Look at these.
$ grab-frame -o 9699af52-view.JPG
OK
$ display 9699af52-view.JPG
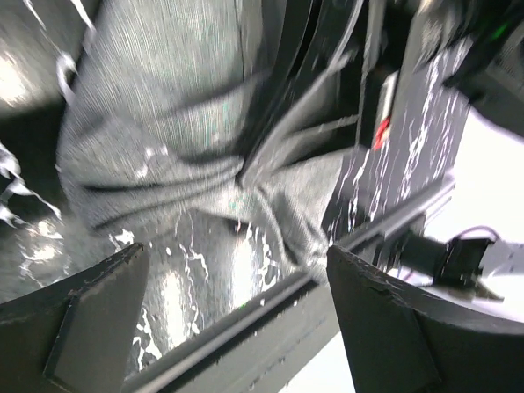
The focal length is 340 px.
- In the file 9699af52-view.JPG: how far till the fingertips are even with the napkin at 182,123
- 7 cm
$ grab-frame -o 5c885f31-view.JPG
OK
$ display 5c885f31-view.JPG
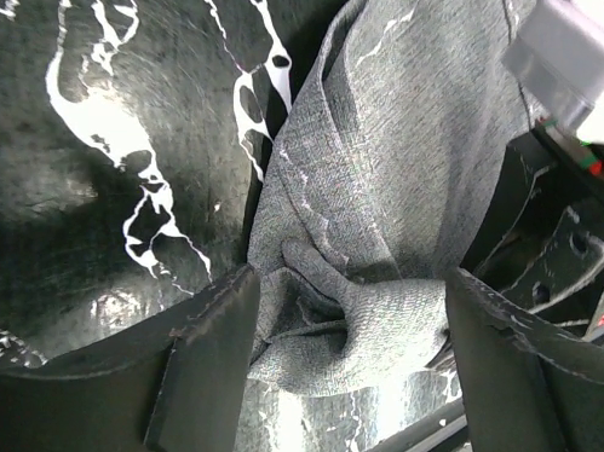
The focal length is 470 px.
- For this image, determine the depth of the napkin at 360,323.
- 18 cm
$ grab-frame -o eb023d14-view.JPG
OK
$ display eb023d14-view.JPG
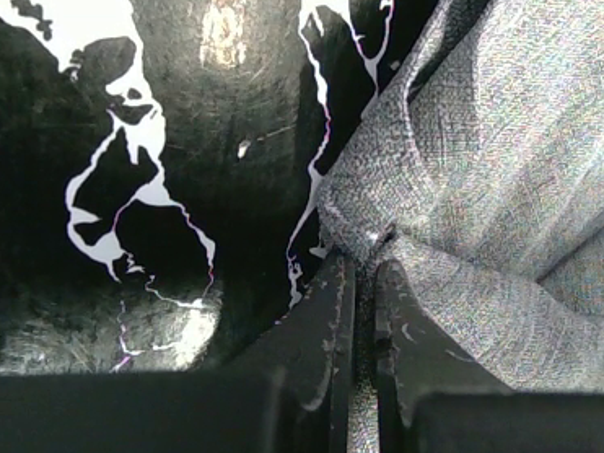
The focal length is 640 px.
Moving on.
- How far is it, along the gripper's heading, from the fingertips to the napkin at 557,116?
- 6 cm
